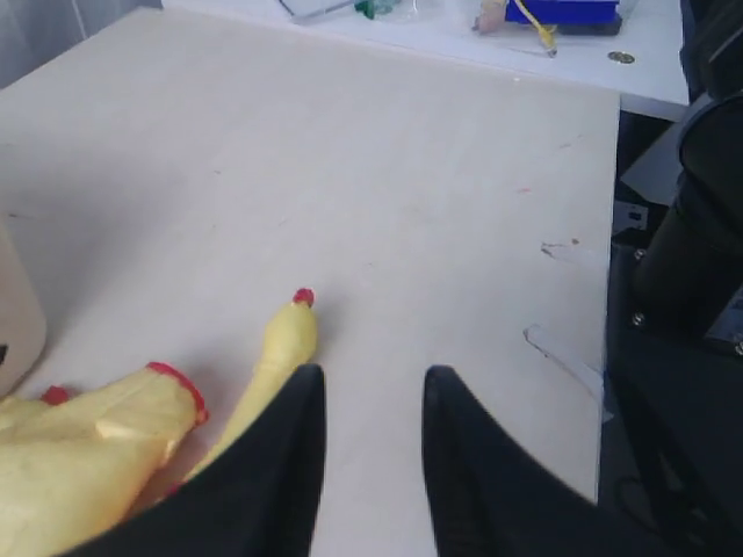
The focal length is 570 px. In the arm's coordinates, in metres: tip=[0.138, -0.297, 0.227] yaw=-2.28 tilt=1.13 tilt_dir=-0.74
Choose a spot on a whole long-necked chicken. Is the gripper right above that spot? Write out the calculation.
Whole long-necked chicken: pixel (286, 342)
Going straight down, the gripper lands: below the picture
Gap right in the picture: about -0.043 m
Gap up in the picture: about 0.159 m
Picture right, in the arm's axes = (cos(yaw), sin(yaw)) = (cos(-2.28), sin(-2.28)) = (-0.651, -0.759)
Picture up, in the arm's axes = (-sin(yaw), cos(yaw)) = (0.759, -0.651)
Move = gap right * picture right + gap up * picture up = -0.043 * (-0.651, -0.759) + 0.159 * (0.759, -0.651) = (0.149, -0.071) m
Goal = tip + move = (0.138, -0.297) + (0.149, -0.071) = (0.287, -0.368) m
Distance to move = sqrt(0.149^2 + (-0.071)^2) = 0.165 m
Lined up (within 0.02 m)? 0.165 >= 0.02, so no
